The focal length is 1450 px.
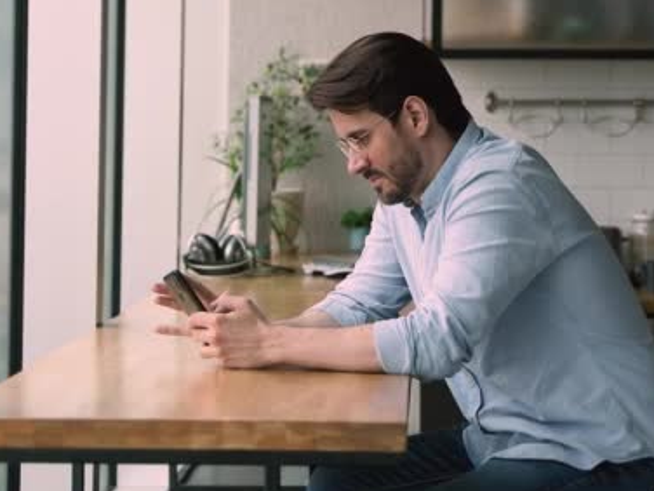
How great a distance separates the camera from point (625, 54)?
16.2 ft

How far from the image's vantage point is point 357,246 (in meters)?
5.35

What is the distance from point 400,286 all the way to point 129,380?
80 cm

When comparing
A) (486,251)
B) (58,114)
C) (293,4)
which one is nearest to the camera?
(486,251)

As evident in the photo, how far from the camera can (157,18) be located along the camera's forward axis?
5.66 m

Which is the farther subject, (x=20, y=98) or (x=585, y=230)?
(x=20, y=98)

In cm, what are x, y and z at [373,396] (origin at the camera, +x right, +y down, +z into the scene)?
(7, 23, 219)

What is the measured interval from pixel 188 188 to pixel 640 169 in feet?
5.90

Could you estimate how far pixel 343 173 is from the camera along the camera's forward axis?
5549 millimetres

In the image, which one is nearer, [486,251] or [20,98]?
[486,251]

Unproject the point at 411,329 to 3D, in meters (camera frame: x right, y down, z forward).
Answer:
(0.14, 0.14, 2.31)

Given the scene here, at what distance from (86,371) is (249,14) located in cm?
320

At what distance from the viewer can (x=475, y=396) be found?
257 centimetres

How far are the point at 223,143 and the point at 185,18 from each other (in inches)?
20.5

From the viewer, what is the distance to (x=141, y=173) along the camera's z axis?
560cm

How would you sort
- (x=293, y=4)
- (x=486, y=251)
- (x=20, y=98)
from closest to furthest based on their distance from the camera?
1. (x=486, y=251)
2. (x=20, y=98)
3. (x=293, y=4)

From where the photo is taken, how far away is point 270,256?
511 cm

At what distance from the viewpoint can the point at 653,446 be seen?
2355 millimetres

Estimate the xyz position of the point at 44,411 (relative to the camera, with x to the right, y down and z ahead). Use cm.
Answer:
(-40, 24, 206)

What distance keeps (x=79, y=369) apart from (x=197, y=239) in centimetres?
203

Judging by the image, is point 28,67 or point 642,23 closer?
point 28,67

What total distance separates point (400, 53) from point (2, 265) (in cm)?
143

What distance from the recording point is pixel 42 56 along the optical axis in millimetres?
4060
